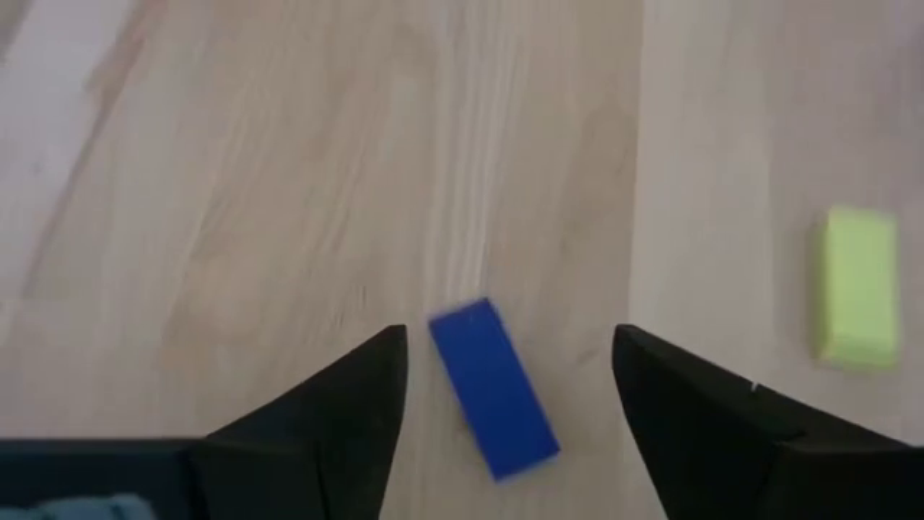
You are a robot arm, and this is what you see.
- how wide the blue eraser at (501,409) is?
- Approximately 20 millimeters
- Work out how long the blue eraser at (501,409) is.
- Approximately 49 millimeters
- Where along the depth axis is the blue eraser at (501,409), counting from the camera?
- Approximately 133 millimeters
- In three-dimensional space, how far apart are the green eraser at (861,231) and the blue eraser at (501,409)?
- Approximately 136 millimeters
